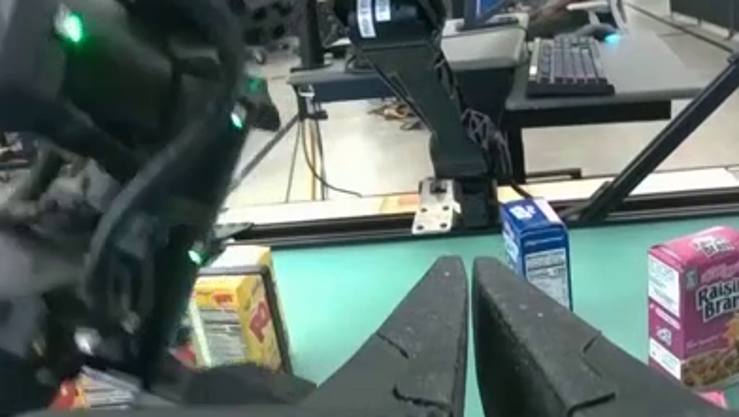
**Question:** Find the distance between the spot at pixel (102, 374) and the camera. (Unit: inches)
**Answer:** 9.4

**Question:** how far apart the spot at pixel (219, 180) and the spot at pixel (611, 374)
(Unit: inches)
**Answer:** 8.5

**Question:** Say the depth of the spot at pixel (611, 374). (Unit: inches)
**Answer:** 2.5

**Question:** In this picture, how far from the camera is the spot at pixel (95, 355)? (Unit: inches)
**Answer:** 9.2

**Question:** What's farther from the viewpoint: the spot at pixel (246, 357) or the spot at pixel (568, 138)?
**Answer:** spot at pixel (568, 138)

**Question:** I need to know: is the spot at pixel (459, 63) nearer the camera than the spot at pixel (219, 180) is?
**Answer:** no

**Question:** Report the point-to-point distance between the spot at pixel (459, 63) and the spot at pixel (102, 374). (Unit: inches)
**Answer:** 39.4

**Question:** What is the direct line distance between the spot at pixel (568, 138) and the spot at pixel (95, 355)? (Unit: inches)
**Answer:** 128.4

